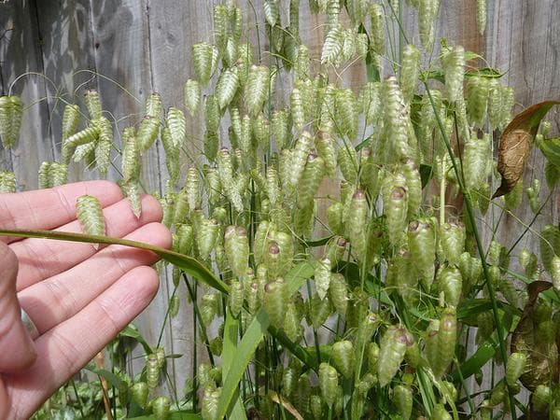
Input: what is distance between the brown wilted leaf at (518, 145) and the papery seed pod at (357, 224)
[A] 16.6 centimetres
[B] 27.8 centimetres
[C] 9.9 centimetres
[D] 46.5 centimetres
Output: [C] 9.9 centimetres
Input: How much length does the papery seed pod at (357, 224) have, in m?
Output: 0.027 metres
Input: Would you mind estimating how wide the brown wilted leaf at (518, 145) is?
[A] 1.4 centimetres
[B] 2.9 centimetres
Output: [A] 1.4 centimetres
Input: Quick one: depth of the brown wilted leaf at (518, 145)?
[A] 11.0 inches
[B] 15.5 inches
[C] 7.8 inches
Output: [B] 15.5 inches
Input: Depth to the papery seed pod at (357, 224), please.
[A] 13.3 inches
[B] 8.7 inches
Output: [A] 13.3 inches
